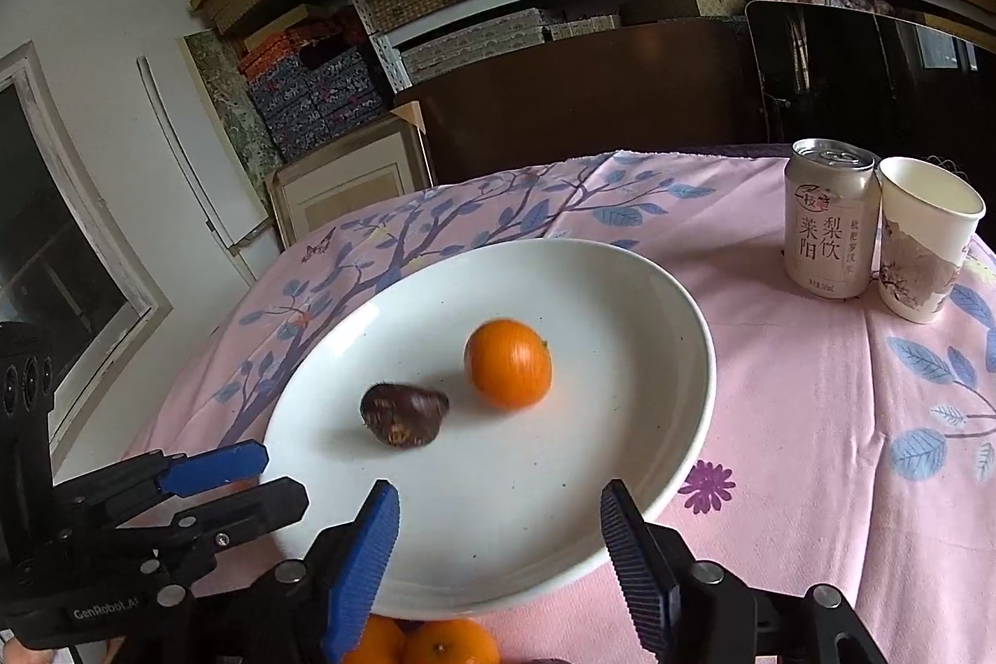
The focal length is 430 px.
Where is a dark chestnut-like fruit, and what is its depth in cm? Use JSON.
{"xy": [405, 421], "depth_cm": 22.7}
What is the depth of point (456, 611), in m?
0.133
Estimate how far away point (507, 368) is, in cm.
20.7
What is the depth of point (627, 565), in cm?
9.3
